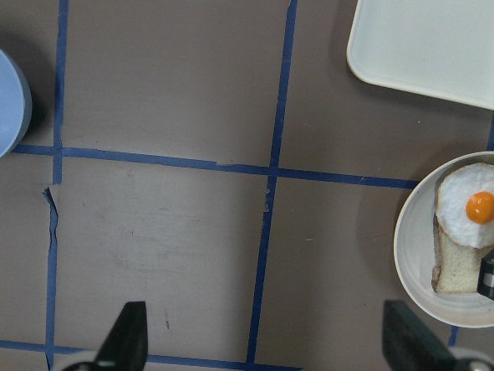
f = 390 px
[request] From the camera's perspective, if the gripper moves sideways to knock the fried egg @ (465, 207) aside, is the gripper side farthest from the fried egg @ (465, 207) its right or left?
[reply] left
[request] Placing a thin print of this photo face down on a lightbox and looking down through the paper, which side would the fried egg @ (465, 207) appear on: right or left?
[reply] left
